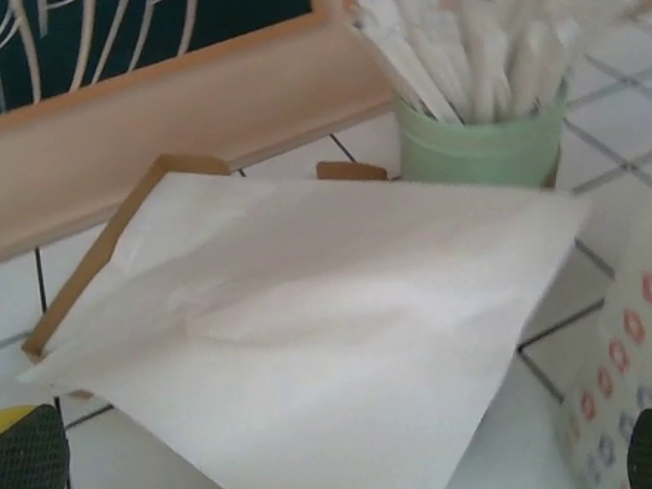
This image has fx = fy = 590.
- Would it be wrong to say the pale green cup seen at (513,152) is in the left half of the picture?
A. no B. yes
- B. yes
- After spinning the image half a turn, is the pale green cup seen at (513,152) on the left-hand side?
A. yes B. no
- A. yes
